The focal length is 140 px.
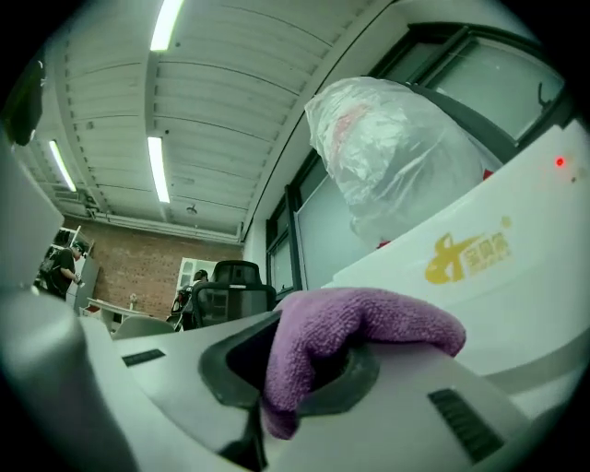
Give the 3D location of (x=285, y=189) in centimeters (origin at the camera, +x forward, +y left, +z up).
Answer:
(203.1, 15.5, 78.2)

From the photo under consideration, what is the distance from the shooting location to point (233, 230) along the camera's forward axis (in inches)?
122.47

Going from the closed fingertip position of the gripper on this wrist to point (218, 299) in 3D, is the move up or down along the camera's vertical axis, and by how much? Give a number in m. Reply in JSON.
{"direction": "down", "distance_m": 0.287}

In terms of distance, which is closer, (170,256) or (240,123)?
(240,123)

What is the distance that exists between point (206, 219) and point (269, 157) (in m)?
1.986

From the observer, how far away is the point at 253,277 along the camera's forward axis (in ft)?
2.842

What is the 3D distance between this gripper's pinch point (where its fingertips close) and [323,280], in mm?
1116

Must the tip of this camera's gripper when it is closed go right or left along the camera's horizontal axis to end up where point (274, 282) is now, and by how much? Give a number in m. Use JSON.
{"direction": "left", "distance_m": 0.318}

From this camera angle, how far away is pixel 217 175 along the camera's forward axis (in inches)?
77.84

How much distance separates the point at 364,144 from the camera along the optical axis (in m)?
0.167

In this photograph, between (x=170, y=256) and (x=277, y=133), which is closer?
(x=277, y=133)

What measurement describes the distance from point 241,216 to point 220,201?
0.569 m

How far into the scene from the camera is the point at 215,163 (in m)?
1.794

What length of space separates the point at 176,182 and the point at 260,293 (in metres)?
2.512

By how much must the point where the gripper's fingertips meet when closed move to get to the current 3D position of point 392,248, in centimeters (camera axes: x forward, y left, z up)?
(-1.3, -8.0, 4.8)

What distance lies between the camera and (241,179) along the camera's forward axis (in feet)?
6.984

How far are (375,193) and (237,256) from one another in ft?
10.654

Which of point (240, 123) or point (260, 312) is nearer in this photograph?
point (260, 312)

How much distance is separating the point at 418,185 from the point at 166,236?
12.838 feet

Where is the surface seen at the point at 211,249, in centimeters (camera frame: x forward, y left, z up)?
(286.3, 188.8, -18.4)

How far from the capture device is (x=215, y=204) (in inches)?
97.31

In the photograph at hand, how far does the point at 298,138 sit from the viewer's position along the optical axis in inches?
58.12

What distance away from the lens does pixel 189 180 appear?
191.6 cm

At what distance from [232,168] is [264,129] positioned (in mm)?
773

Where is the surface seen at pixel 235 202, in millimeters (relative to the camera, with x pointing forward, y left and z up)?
(2544, 1169, 757)

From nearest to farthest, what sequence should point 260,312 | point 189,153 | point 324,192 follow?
point 260,312 < point 324,192 < point 189,153

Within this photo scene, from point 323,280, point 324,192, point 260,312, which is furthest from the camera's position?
point 324,192
